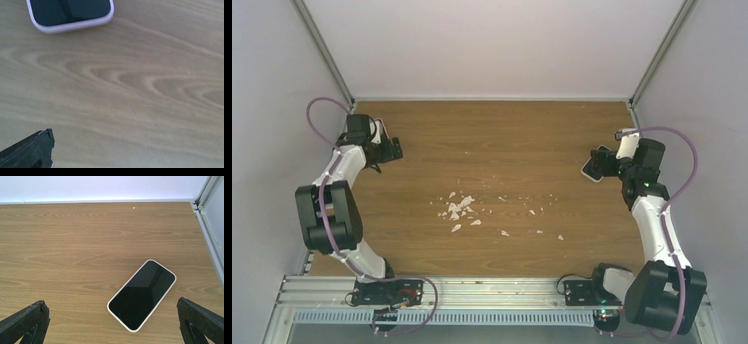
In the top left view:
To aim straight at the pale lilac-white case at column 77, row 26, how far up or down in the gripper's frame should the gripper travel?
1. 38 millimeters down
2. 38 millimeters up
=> 2.
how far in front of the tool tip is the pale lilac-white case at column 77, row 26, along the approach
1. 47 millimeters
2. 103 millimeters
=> 2.
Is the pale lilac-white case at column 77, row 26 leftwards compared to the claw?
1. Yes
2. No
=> 1.
